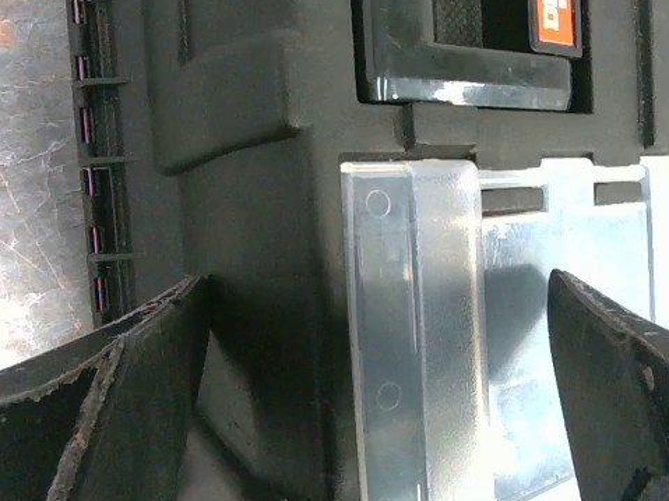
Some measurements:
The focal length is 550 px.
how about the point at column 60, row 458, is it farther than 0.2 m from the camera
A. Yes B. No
B. No
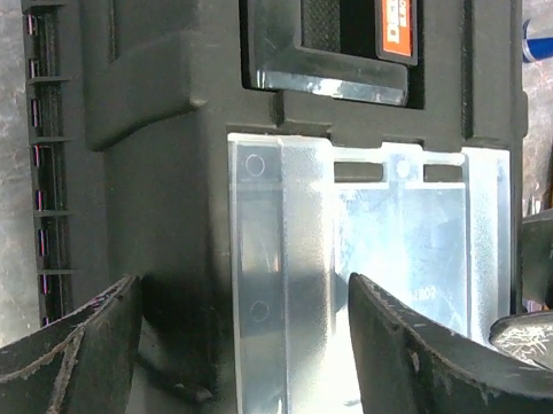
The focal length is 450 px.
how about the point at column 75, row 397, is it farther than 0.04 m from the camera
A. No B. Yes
B. Yes
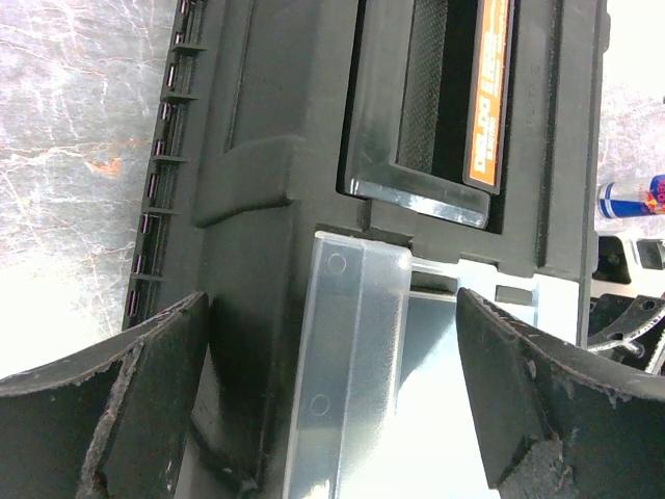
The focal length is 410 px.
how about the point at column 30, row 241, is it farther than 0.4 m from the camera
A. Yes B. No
B. No
